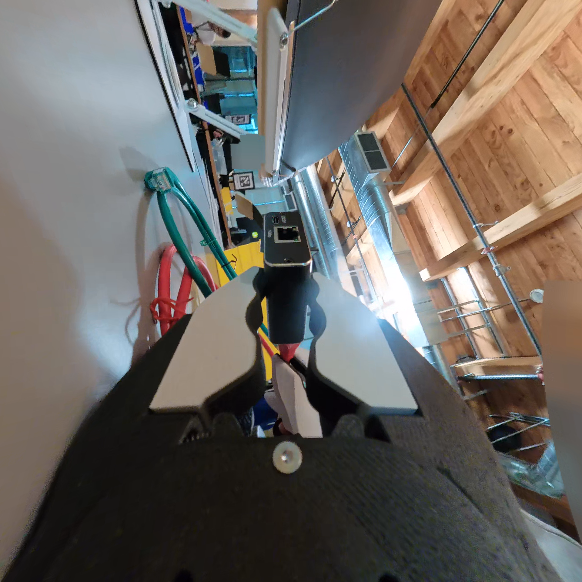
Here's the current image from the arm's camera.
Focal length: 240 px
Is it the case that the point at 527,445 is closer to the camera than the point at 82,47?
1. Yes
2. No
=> 2. No
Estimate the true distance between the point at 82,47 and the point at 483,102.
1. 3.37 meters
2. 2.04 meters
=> 1. 3.37 meters
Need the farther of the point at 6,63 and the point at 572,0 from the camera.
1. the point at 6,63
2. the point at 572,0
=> 2. the point at 572,0
